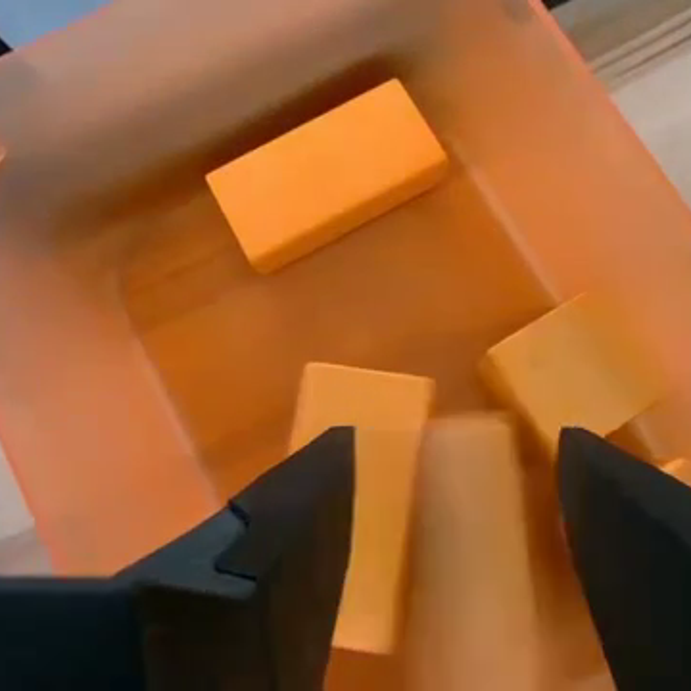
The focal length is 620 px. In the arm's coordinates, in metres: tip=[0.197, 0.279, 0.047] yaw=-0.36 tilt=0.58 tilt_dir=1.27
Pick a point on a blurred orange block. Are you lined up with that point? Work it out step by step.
Blurred orange block: pixel (467, 557)
Spot straight below the gripper: (461, 466)
Offset right in the image ≈ 0.001 m
Offset up in the image ≈ -0.019 m
Image right, in the arm's axes = (cos(yaw), sin(yaw)) = (cos(-0.36), sin(-0.36)) = (0.936, -0.352)
Image up, in the arm's axes = (-sin(yaw), cos(yaw)) = (0.352, 0.936)
Move = offset right × image right + offset up × image up = 0.001 × (0.936, -0.352) + (-0.019) × (0.352, 0.936) = (-0.006, -0.018) m
New position = tip + move = (0.197, 0.279) + (-0.006, -0.018) = (0.191, 0.261) m
Length of the move = √((-0.006)² + (-0.018)²) = 0.019 m
Lined up (within 0.02 m)? 0.019 < 0.02, so yes
